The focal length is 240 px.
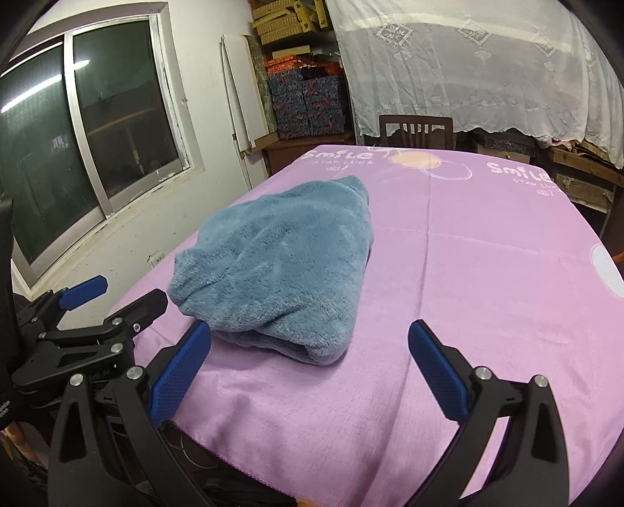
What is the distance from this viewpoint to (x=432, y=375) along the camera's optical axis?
0.264 ft

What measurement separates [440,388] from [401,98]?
126.9cm

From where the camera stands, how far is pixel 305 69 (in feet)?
4.008

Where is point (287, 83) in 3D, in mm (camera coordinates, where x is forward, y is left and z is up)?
(1268, 138, 1130)

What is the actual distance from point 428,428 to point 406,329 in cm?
9.8

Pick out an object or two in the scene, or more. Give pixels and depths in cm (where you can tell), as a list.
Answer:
- wooden chair [415, 130]: 88.2 cm
- window [89, 128]
- white lace curtain [467, 65]

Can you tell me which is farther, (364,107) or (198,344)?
(364,107)

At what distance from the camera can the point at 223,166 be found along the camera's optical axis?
1.268m

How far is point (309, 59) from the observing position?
4.176 ft

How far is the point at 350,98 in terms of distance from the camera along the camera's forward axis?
3.464 feet

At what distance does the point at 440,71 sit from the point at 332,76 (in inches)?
25.33

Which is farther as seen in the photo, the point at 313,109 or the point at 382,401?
the point at 313,109

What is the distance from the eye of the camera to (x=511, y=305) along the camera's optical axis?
0.625 ft

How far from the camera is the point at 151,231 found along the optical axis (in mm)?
930

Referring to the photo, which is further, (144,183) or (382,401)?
(144,183)

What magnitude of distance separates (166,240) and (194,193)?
0.963 ft

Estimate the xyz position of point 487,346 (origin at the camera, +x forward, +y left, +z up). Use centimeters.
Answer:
(16.5, -16.4, -8.2)

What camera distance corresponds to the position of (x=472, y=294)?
0.218 metres
